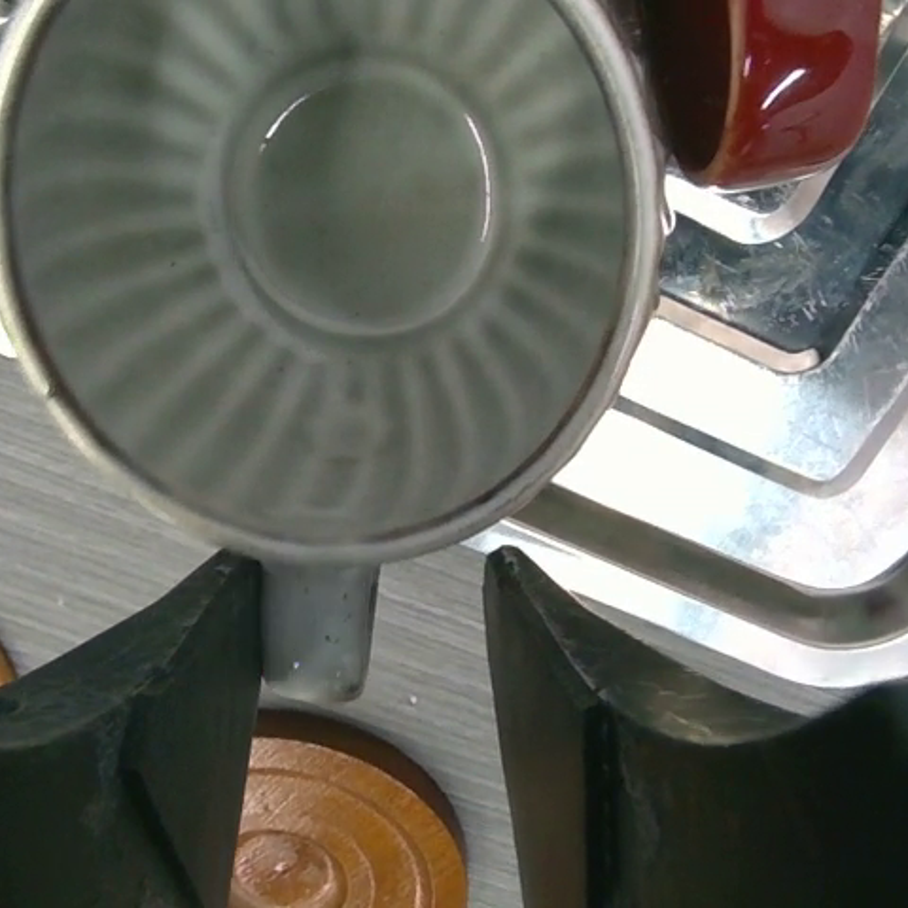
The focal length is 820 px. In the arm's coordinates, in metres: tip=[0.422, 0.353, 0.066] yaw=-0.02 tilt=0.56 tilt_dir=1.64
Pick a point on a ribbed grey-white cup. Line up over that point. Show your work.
Ribbed grey-white cup: pixel (318, 265)
Where the gripper would land: (374, 563)
Offset right in the image ≈ -0.009 m
Offset up in the image ≈ 0.053 m
Image right, in the arm's axes = (cos(yaw), sin(yaw)) = (cos(-0.02), sin(-0.02)) = (1.000, -0.020)
Image up, in the arm's axes = (-sin(yaw), cos(yaw)) = (0.020, 1.000)
Move = offset right * image right + offset up * image up = -0.009 * (1.000, -0.020) + 0.053 * (0.020, 1.000) = (-0.008, 0.053) m
Target = tip + move = (0.422, 0.353) + (-0.008, 0.053) = (0.414, 0.406) m
Length of the move = sqrt((-0.008)^2 + 0.053^2) = 0.054 m
Lined up already (within 0.02 m)? 0.054 >= 0.02, so no
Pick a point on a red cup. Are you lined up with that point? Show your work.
Red cup: pixel (755, 78)
Where the gripper would land: (374, 563)
Offset right in the image ≈ 0.052 m
Offset up in the image ≈ 0.079 m
Image right, in the arm's axes = (cos(yaw), sin(yaw)) = (cos(-0.02), sin(-0.02)) = (1.000, -0.020)
Image up, in the arm's axes = (-sin(yaw), cos(yaw)) = (0.020, 1.000)
Move = offset right * image right + offset up * image up = 0.052 * (1.000, -0.020) + 0.079 * (0.020, 1.000) = (0.054, 0.078) m
Target = tip + move = (0.422, 0.353) + (0.054, 0.078) = (0.476, 0.431) m
Length of the move = sqrt(0.054^2 + 0.078^2) = 0.095 m
Lined up (within 0.02 m)? 0.095 >= 0.02, so no
